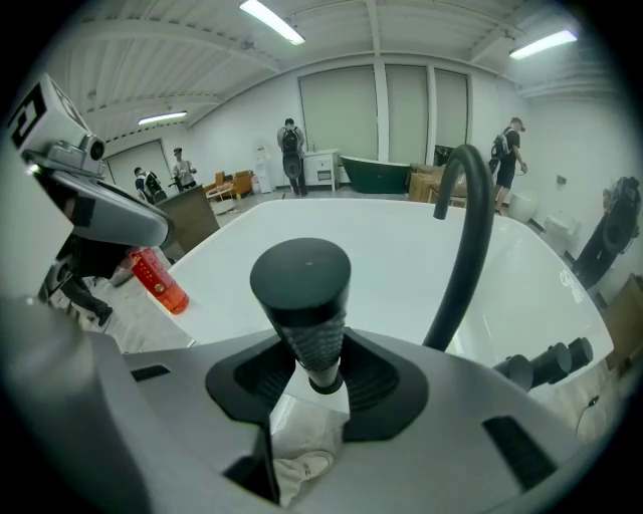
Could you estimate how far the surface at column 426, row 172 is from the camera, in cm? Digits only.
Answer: 196.1
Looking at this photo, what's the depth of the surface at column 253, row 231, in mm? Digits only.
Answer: 734
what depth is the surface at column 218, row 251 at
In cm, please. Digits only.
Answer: 55.9
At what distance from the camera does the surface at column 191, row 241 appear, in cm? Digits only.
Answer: 117.3
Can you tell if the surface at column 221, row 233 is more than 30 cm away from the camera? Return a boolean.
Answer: True
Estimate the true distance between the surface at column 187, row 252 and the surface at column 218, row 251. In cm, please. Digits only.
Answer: 101.9
